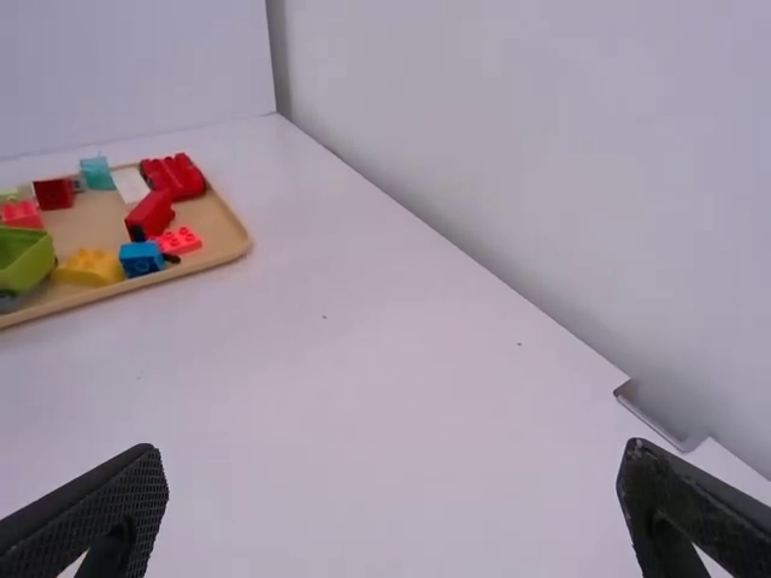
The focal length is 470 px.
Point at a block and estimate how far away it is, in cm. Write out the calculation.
Position in the image: (94, 267)
Edge pixels: (59, 265), (122, 270)
Apparent size = sqrt((122 - 59)^2 + (270 - 265)^2) = 63 px
True size ≈ 5.6 cm
Distance from the camera = focal length * true size / apparent size = 470 * 5.6 / 63 = 41.8 cm
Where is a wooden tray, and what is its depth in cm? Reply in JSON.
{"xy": [89, 225], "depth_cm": 52.2}
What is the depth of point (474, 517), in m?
0.293
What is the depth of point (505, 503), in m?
0.301
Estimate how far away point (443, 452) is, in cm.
32.7
